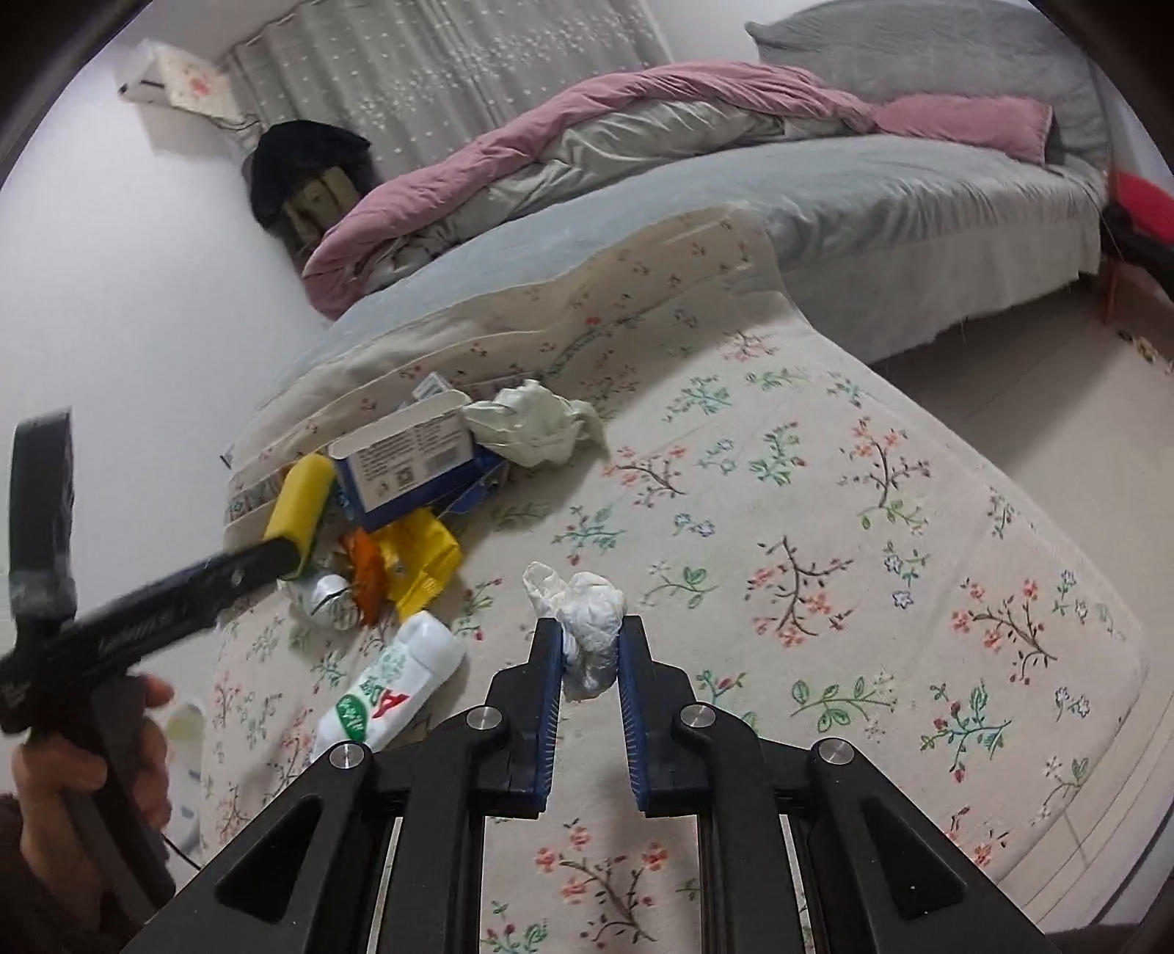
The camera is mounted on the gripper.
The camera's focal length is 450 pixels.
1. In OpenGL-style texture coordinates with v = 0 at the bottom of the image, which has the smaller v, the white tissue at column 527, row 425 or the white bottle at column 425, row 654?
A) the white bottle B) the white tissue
A) the white bottle
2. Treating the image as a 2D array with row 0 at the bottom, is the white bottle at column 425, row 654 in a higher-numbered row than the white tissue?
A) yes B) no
B) no
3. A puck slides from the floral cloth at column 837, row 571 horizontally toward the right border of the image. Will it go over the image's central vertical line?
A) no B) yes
A) no
